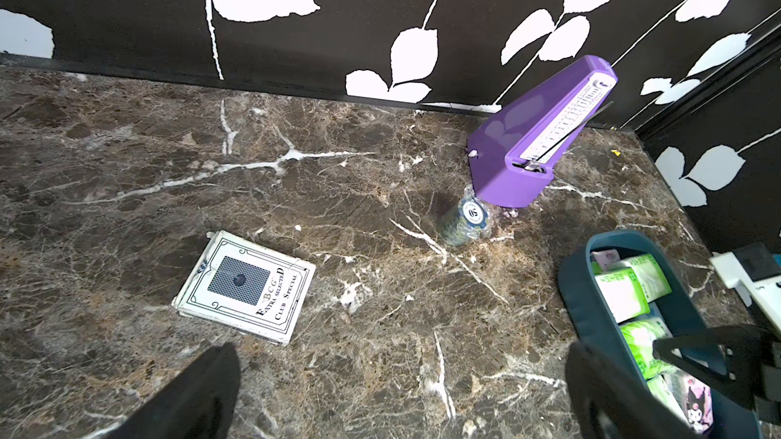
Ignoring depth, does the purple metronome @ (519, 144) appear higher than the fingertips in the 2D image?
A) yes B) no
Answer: A) yes
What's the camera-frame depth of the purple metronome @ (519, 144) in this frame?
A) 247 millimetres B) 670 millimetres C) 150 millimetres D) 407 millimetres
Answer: D) 407 millimetres
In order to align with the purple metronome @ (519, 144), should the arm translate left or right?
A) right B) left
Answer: A) right
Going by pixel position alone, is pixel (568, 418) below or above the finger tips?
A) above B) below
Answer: B) below
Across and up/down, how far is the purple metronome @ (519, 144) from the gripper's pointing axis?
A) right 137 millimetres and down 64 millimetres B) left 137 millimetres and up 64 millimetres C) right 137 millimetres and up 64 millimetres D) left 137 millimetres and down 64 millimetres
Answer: A) right 137 millimetres and down 64 millimetres
